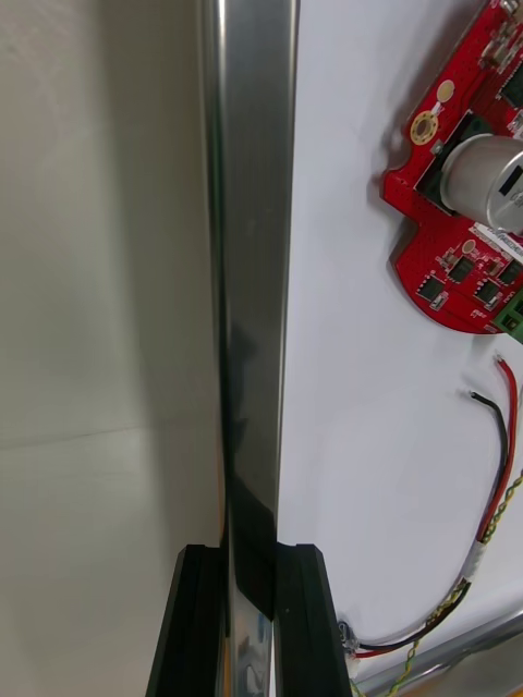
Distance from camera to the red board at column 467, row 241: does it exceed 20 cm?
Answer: No
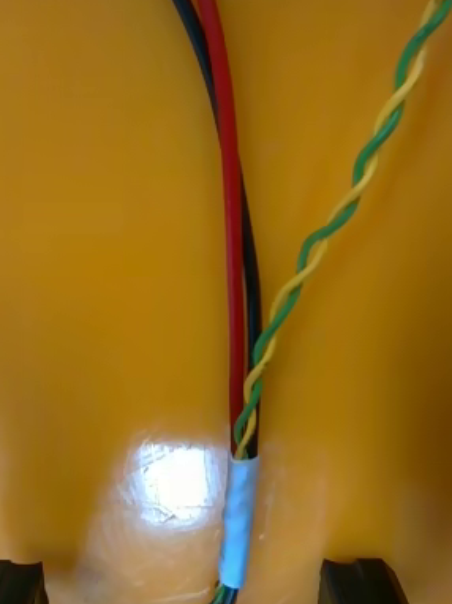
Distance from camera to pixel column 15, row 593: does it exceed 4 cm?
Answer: Yes
